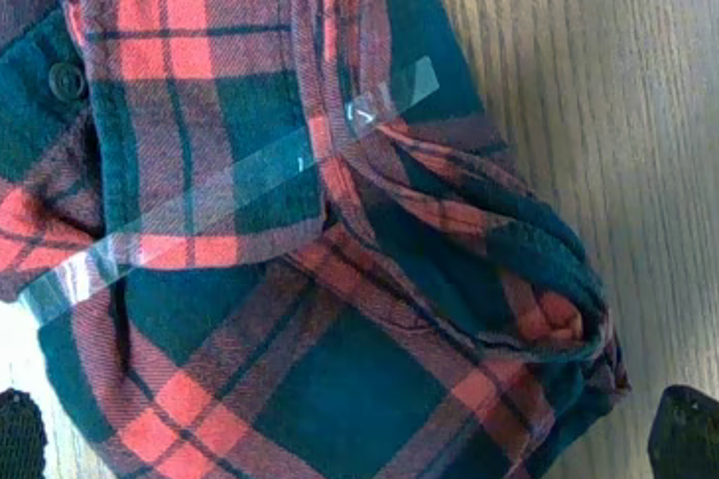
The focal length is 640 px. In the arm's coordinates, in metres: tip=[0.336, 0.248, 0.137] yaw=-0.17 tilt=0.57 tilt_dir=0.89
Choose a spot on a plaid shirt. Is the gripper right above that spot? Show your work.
Plaid shirt: pixel (335, 373)
Spot straight below the gripper: (227, 319)
Offset right in the picture ≈ 0.035 m
Offset up in the picture ≈ -0.019 m
Picture right, in the arm's axes = (cos(yaw), sin(yaw)) = (cos(-0.17), sin(-0.17)) = (0.986, -0.169)
Picture up, in the arm's axes = (-sin(yaw), cos(yaw)) = (0.169, 0.986)
Move = offset right * picture right + offset up * picture up = 0.035 * (0.986, -0.169) + (-0.019) * (0.169, 0.986) = (0.031, -0.025) m
New position = tip + move = (0.336, 0.248) + (0.031, -0.025) = (0.367, 0.223) m
Length of the move = sqrt(0.031^2 + (-0.025)^2) = 0.040 m
Lined up (within 0.02 m)? 0.040 >= 0.02, so no
